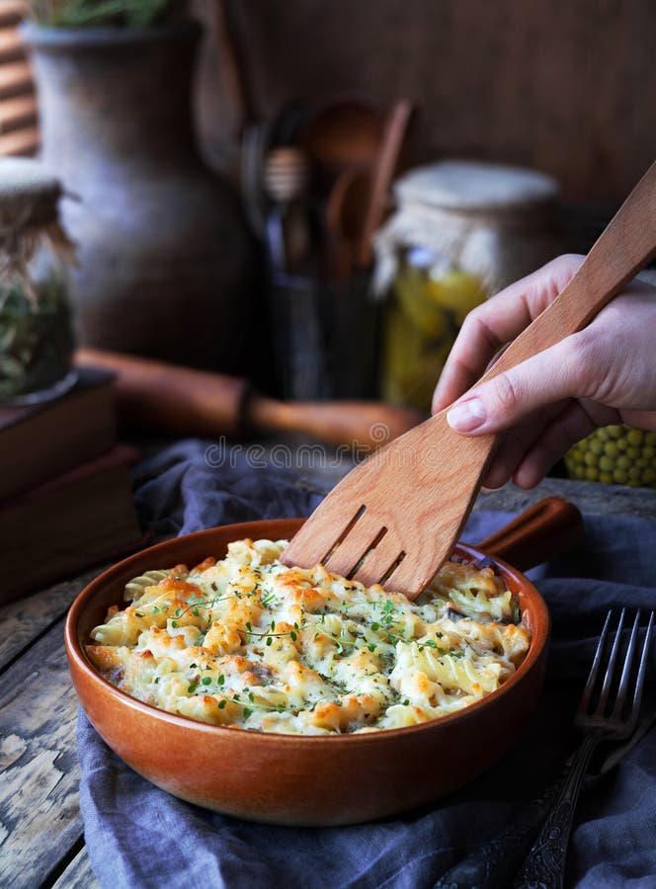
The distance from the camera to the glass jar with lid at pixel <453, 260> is 1084 mm.
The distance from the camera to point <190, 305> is 1136 mm.
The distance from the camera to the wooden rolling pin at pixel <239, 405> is 983 mm.
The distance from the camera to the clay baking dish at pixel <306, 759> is 564 mm.
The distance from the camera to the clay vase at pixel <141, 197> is 1124 mm.
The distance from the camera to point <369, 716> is 601 mm.
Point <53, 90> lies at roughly 1099 mm from the camera.
